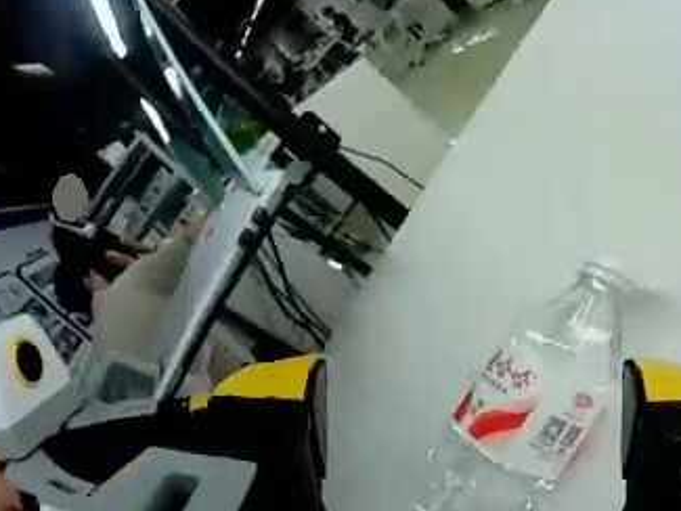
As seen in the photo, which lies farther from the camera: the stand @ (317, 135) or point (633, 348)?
the stand @ (317, 135)
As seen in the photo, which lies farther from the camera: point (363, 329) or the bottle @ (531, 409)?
point (363, 329)
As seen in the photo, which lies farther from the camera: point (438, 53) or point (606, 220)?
point (438, 53)
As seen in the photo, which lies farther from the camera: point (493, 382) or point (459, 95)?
point (459, 95)
